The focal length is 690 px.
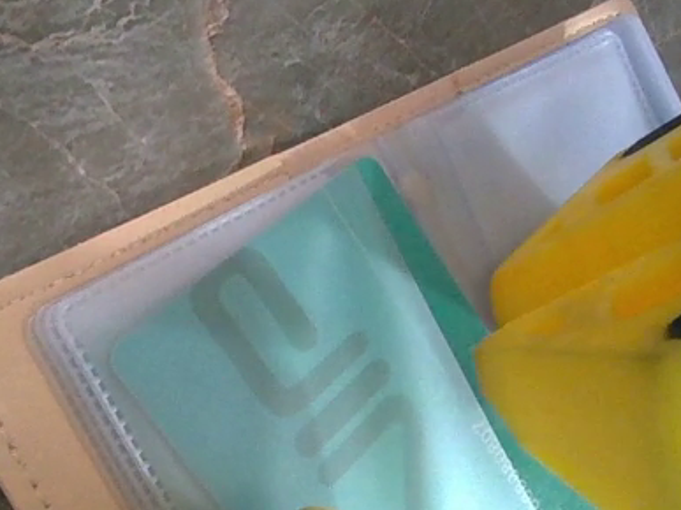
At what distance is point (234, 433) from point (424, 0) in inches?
3.68

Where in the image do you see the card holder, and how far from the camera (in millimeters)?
[7,398], 86 millimeters

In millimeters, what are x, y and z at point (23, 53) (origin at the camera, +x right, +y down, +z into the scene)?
(-46, -29, 100)

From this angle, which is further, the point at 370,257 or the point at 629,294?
the point at 370,257

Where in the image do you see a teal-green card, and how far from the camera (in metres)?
[324,398], 0.104 metres

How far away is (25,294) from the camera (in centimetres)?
9.1

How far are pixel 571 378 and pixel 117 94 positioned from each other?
0.08 metres

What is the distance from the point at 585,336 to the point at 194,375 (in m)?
0.05

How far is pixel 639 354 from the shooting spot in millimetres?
76

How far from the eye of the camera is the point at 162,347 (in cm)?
9.5

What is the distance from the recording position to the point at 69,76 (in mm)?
102

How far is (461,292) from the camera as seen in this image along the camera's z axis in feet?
0.40

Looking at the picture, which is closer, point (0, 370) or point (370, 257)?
point (0, 370)

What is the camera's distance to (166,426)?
92 mm

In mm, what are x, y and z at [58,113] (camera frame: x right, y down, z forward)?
(-41, -21, 100)

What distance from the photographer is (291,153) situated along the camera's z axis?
0.385 feet

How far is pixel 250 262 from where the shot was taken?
0.10 metres
